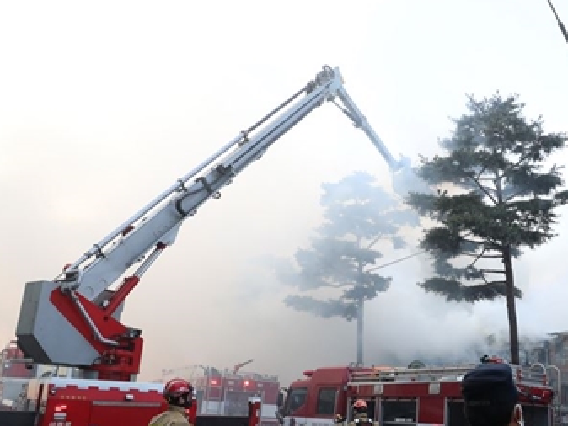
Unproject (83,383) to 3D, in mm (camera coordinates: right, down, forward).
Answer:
(-2642, 2333, 7928)

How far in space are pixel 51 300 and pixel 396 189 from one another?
15.1m

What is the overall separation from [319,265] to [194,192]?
16.4 m

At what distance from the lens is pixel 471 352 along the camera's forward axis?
2432 cm

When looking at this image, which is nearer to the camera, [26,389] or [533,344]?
[26,389]

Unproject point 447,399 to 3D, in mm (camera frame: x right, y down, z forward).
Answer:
(2679, 3078, 8542)

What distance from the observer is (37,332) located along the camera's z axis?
28.0ft

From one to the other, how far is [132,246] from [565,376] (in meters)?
16.6

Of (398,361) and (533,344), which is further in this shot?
(398,361)

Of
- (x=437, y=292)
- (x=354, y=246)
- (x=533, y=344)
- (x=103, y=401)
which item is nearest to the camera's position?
(x=103, y=401)

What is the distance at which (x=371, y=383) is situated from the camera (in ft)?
33.5

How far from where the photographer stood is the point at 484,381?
2021 millimetres

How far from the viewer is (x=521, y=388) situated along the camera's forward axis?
327 inches

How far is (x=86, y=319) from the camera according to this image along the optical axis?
9028mm

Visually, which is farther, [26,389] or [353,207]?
[353,207]

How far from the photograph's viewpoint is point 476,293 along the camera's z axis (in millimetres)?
15599

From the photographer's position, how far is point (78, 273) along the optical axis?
9.23 meters

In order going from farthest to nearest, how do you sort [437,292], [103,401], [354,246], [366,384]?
[354,246], [437,292], [366,384], [103,401]

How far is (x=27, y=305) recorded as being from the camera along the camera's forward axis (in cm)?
884

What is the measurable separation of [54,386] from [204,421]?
2270 mm

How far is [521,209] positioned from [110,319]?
1084 centimetres

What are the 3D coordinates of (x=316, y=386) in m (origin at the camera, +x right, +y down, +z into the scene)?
(0.70, 3.75, 11.69)

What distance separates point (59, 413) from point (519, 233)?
38.1ft
